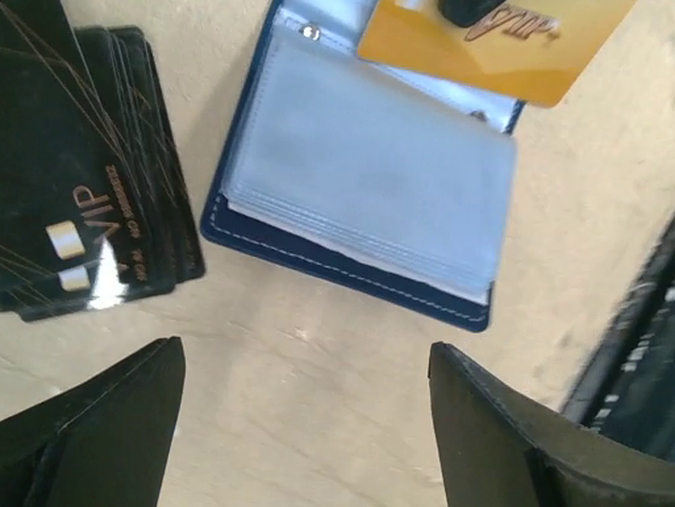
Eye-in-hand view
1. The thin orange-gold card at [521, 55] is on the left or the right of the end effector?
right
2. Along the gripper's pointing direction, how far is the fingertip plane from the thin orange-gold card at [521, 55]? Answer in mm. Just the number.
104
